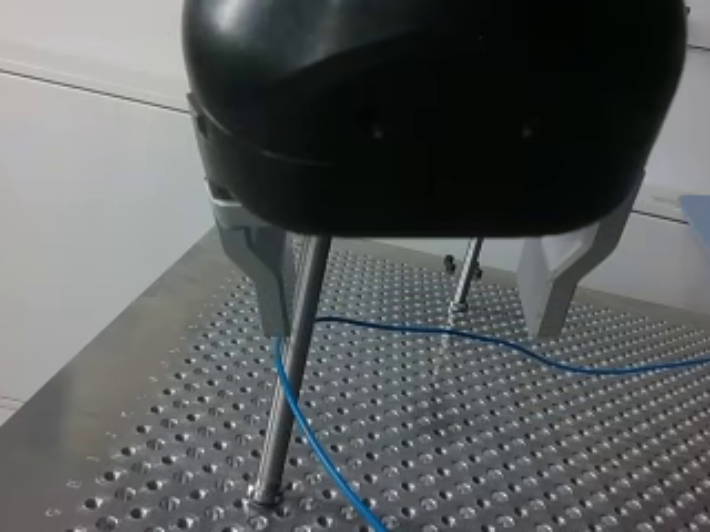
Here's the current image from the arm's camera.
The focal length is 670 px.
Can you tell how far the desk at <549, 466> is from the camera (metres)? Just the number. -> 0.40
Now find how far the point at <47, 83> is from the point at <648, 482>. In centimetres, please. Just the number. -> 115
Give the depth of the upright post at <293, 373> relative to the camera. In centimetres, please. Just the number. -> 29
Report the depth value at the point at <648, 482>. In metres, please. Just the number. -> 0.40
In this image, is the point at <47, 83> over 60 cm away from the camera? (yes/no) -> yes
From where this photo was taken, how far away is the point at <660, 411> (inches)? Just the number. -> 20
